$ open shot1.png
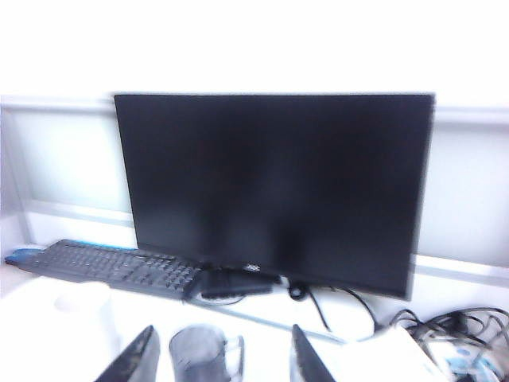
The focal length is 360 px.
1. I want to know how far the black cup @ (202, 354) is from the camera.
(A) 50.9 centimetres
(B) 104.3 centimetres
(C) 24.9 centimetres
(A) 50.9 centimetres
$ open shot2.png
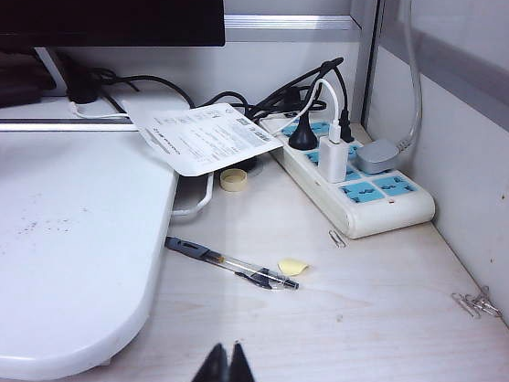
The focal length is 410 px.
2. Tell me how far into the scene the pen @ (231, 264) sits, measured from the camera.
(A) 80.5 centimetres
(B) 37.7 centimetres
(B) 37.7 centimetres
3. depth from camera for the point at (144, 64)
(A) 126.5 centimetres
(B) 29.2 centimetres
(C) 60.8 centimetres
(C) 60.8 centimetres
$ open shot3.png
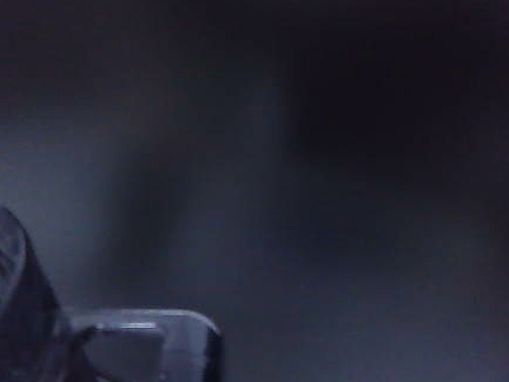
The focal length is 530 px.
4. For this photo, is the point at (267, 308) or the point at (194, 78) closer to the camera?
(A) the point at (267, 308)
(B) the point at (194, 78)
(B) the point at (194, 78)
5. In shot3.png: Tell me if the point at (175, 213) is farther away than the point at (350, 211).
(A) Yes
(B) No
(A) Yes
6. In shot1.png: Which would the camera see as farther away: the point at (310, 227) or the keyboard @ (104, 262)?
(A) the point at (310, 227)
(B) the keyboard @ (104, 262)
(B) the keyboard @ (104, 262)
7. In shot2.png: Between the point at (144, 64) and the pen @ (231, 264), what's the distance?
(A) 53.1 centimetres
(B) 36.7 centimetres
(B) 36.7 centimetres
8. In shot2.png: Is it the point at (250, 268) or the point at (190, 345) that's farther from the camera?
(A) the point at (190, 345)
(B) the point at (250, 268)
(B) the point at (250, 268)
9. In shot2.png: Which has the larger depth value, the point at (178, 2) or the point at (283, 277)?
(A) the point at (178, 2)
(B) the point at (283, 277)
(A) the point at (178, 2)
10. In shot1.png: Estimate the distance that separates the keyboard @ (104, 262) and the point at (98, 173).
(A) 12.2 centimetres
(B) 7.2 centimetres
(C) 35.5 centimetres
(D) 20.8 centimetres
(D) 20.8 centimetres
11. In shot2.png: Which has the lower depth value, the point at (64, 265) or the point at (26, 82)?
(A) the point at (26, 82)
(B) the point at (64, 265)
(B) the point at (64, 265)
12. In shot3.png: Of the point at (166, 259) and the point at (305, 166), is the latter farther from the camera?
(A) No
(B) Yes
(A) No
